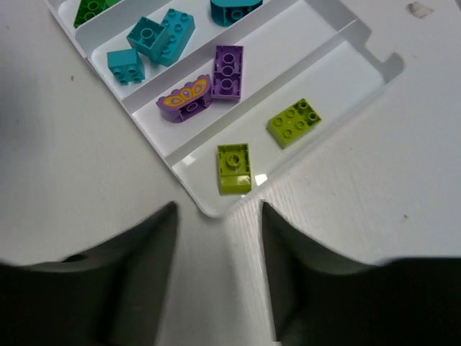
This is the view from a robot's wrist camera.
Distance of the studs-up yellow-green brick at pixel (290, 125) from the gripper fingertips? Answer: about 17.4 cm
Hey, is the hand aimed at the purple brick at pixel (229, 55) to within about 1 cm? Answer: nope
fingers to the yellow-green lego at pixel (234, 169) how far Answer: about 13.7 cm
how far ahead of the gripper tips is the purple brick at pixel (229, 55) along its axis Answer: about 22.1 cm
